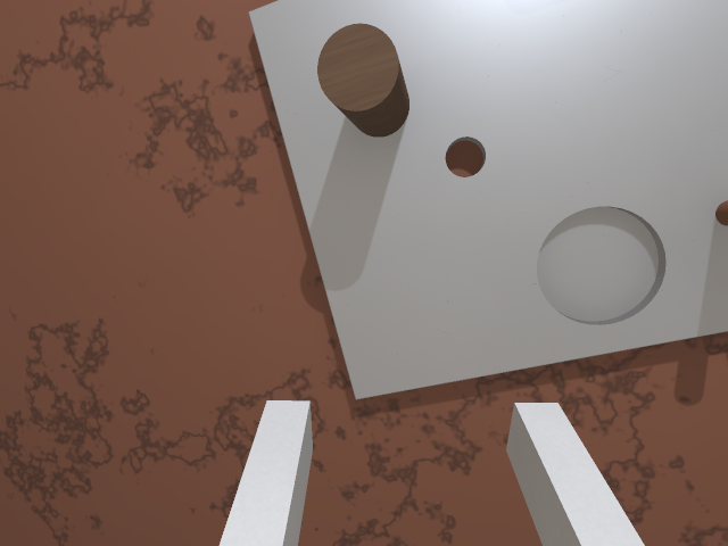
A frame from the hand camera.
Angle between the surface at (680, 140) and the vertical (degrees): 90
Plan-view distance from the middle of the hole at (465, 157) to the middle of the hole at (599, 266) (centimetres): 7.1
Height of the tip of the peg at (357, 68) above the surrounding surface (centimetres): 5.1
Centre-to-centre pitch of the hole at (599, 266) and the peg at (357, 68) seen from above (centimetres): 11.4
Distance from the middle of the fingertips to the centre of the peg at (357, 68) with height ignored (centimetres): 9.5
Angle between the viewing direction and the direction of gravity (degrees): 13
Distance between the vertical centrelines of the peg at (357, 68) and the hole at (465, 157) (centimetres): 4.2
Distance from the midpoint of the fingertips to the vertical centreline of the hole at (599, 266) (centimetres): 7.6
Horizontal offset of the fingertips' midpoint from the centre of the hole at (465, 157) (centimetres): 7.3
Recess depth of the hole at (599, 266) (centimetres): 0.6
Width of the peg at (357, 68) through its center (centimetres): 2.6
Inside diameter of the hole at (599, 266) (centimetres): 4.9
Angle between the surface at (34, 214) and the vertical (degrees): 90
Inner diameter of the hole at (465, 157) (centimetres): 1.6
